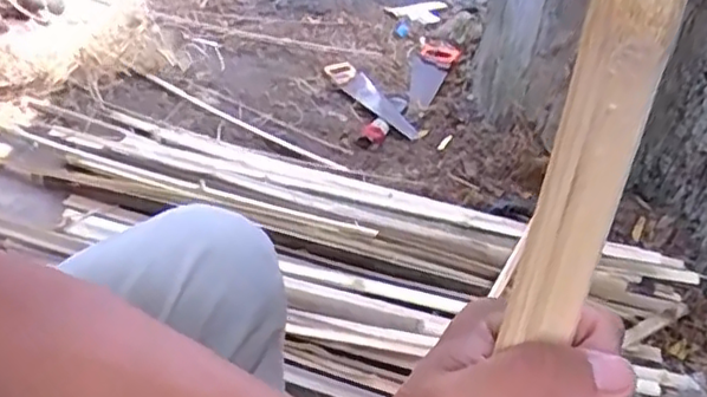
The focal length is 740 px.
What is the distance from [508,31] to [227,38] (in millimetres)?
814

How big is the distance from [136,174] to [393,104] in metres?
0.78

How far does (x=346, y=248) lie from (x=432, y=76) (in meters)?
1.01

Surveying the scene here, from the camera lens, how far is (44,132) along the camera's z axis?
146.8 cm

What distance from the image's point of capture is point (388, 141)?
5.603 ft

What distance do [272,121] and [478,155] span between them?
497 millimetres

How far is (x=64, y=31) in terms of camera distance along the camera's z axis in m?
1.90

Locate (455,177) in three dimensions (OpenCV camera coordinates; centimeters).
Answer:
(20.9, -4.2, 150.9)

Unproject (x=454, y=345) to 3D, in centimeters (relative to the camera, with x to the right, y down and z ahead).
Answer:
(3.6, 5.3, 26.4)

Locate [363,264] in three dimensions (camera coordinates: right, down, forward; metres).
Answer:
(0.017, 0.110, 1.236)

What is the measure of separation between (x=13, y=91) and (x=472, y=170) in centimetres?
98.2

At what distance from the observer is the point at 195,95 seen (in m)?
1.79

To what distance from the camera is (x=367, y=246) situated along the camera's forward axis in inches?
49.42

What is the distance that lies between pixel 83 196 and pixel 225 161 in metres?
0.28

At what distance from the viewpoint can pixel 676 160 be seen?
146.9 centimetres

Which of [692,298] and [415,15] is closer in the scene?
[692,298]

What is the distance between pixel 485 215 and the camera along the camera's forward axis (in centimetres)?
134.1

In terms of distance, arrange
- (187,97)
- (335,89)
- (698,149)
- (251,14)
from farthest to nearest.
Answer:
1. (251,14)
2. (335,89)
3. (187,97)
4. (698,149)

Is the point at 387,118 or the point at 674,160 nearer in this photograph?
the point at 674,160

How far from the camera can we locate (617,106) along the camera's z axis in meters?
0.23

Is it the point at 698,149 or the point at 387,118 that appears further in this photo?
the point at 387,118

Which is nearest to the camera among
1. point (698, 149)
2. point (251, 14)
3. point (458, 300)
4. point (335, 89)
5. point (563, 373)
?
point (563, 373)

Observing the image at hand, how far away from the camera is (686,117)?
4.767 ft
